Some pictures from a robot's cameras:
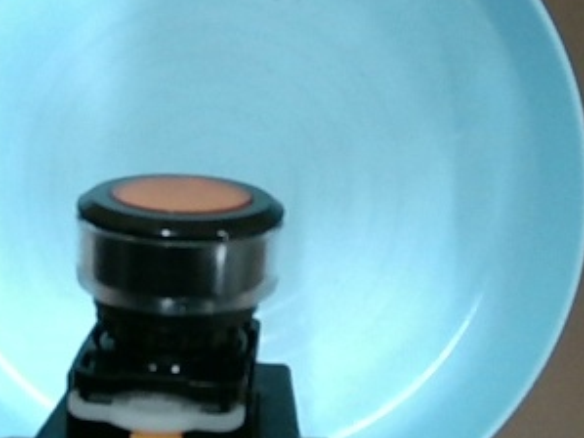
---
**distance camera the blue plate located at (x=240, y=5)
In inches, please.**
about 7.3 inches

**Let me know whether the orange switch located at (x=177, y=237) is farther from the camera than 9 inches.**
no

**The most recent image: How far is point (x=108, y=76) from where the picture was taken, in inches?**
about 7.4 inches

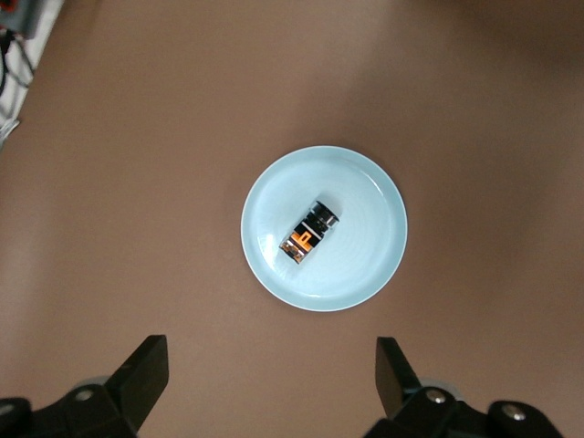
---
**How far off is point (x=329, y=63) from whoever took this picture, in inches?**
about 15.6 inches

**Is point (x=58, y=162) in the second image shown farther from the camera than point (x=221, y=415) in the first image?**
yes

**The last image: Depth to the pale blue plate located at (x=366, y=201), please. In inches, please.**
about 15.7 inches

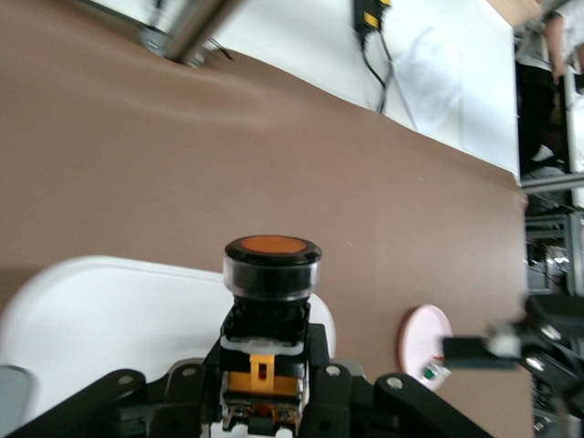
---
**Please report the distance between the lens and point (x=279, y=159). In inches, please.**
about 23.4 inches

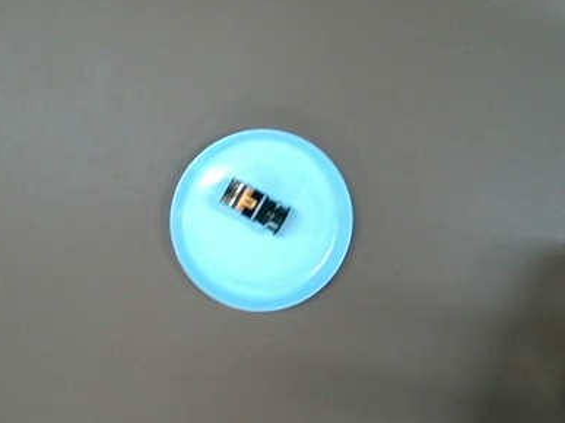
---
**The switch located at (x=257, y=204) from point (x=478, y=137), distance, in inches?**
about 9.3 inches

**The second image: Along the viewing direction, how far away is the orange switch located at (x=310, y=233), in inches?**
about 14.7 inches

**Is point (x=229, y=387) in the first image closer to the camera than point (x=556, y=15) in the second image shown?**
yes

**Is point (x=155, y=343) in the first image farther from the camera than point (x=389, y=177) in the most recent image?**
no

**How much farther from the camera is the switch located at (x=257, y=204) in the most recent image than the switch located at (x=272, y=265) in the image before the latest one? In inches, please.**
17.6 inches

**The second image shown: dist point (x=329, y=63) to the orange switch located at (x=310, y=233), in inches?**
about 7.6 inches

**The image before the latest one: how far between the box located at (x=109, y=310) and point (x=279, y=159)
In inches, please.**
about 14.8 inches

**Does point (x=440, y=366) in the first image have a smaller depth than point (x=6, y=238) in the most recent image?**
yes

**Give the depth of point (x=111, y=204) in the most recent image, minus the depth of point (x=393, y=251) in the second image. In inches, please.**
7.6 inches

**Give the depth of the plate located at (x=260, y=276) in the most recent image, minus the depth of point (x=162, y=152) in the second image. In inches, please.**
7.2 inches

